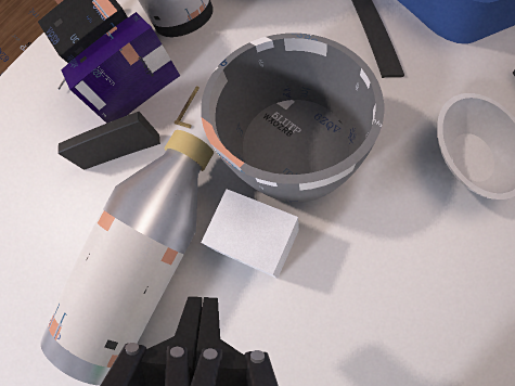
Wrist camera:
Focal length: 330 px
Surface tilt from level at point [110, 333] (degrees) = 49 deg
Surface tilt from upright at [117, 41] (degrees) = 90 deg
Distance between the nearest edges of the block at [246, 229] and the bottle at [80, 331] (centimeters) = 1.0 centimetres
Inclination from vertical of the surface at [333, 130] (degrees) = 90 deg
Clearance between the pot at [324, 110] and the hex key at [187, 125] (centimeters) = 4.0 centimetres
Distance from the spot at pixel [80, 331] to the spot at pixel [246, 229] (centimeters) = 11.2 centimetres
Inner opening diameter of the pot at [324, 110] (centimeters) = 9.3 centimetres
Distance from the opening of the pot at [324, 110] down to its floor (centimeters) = 5.8 centimetres
